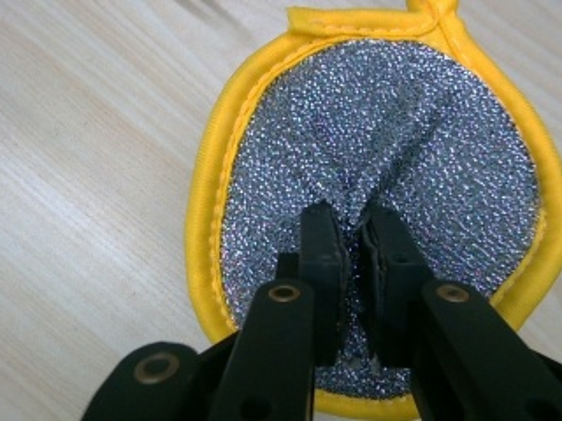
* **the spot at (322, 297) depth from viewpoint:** 7.7 centimetres.
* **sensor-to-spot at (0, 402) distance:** 17.0 centimetres.
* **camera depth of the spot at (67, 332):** 17.2 centimetres.
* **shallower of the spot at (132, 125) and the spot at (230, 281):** The spot at (230, 281).
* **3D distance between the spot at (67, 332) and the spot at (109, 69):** 12.0 centimetres.
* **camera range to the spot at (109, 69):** 18.3 centimetres.
